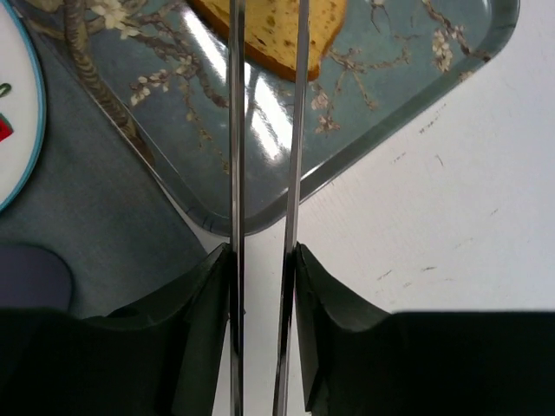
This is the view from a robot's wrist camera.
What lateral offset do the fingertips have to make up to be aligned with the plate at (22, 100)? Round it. 0.16 metres left
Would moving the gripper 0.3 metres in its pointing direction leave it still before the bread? no
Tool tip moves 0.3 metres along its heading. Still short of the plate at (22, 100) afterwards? no
